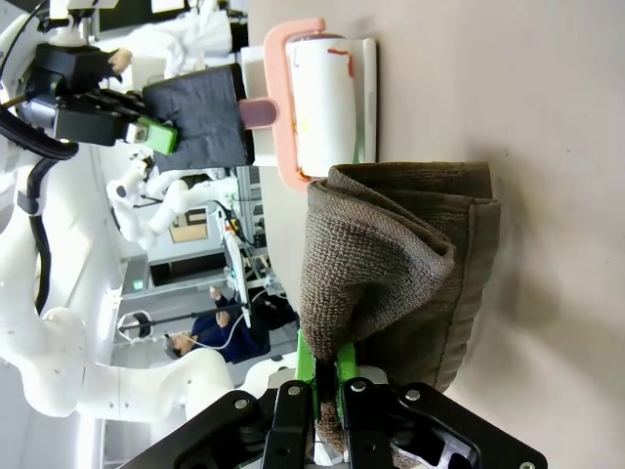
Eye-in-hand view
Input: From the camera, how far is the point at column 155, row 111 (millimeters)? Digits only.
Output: 274
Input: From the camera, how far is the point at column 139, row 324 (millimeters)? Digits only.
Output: 2006
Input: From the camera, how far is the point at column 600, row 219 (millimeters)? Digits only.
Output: 115
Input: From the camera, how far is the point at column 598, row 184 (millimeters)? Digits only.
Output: 113
